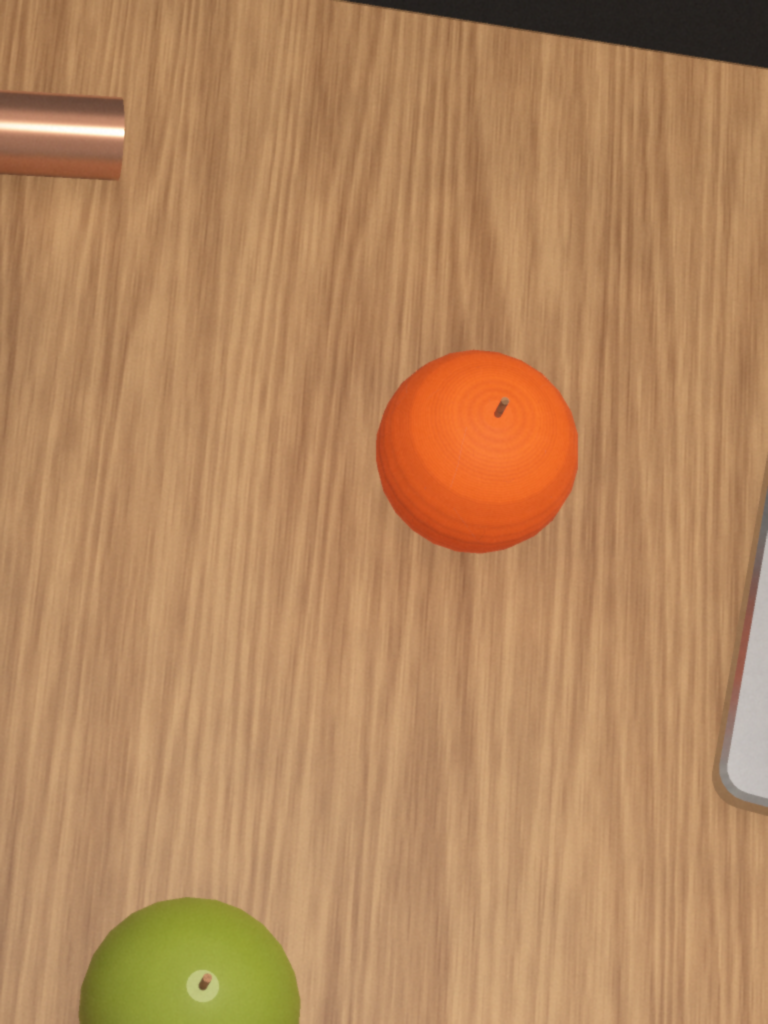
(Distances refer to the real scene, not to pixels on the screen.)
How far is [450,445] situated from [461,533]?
2.9 cm

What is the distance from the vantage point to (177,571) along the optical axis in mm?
898

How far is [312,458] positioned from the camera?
92.1 centimetres

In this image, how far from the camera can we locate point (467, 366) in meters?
0.883

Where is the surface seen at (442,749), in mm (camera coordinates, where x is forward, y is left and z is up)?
(893, -18, -73)

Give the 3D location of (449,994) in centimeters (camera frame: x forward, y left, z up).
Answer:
(86.4, -2.0, -14.4)

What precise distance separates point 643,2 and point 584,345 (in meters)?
0.560

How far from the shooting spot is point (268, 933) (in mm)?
817

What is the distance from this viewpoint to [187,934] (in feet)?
2.626

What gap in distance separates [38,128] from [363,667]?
200 millimetres

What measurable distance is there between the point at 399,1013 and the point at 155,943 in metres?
0.096

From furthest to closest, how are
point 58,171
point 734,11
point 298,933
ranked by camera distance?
point 734,11, point 58,171, point 298,933

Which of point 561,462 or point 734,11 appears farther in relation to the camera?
point 734,11

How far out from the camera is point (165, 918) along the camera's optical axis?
0.806 metres

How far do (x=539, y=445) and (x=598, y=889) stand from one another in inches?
5.41

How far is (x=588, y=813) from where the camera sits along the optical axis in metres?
0.894

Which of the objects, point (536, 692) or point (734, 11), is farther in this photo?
point (734, 11)

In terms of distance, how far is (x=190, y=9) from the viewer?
38.36 inches

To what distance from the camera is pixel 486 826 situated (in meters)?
0.886

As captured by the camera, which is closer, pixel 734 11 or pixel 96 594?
pixel 96 594

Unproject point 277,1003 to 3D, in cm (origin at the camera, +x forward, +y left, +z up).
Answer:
(80.2, 3.0, -13.7)

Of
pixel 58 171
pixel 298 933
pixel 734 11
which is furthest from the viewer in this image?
pixel 734 11

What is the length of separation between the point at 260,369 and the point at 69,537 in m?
0.086
